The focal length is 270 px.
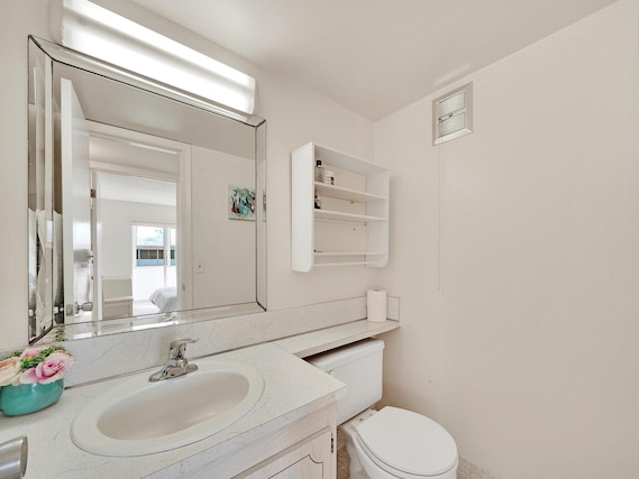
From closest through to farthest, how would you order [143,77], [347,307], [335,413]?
[335,413], [143,77], [347,307]

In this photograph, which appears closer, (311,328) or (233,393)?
(233,393)

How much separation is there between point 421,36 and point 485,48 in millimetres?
336

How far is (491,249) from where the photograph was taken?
1306 millimetres

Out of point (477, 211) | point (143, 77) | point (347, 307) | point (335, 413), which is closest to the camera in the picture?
point (335, 413)

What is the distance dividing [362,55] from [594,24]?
956 millimetres

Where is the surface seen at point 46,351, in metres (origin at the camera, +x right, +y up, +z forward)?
(-0.83, -0.35, 0.88)

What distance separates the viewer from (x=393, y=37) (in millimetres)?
1198

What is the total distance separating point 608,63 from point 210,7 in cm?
160

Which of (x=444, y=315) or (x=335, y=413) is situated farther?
(x=444, y=315)

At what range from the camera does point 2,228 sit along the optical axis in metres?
0.91

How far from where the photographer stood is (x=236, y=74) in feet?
4.31

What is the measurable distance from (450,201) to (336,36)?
3.33 ft

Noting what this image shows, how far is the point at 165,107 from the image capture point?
1.20 m

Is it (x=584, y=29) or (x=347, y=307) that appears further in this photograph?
(x=347, y=307)

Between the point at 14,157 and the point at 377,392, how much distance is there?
1.89m

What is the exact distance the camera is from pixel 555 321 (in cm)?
110

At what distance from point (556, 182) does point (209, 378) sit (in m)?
1.67

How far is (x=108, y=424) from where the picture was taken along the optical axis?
0.85 metres

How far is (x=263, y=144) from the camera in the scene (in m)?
1.42

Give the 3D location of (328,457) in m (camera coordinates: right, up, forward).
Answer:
(0.04, -0.76, 0.93)

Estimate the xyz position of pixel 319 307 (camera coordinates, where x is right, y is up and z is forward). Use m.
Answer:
(0.01, -0.41, 1.60)

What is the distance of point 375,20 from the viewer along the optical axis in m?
1.12
